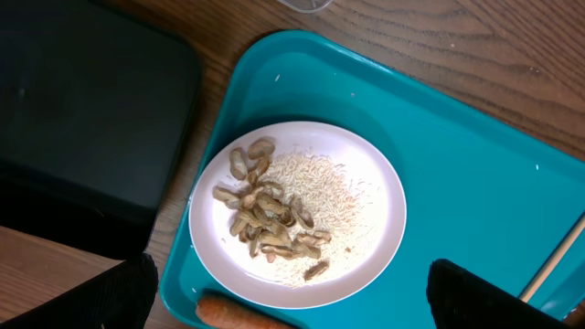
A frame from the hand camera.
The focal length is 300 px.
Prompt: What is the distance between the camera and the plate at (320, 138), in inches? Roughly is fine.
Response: About 10 inches from the camera.

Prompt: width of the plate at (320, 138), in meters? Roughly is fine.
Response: The plate at (320, 138): about 0.18 meters.

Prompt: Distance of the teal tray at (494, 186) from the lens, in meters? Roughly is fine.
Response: It's 0.27 meters away.

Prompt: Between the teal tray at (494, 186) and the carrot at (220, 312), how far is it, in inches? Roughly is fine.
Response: My estimate is 11 inches.

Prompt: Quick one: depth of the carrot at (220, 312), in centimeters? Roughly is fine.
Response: Approximately 29 centimeters.

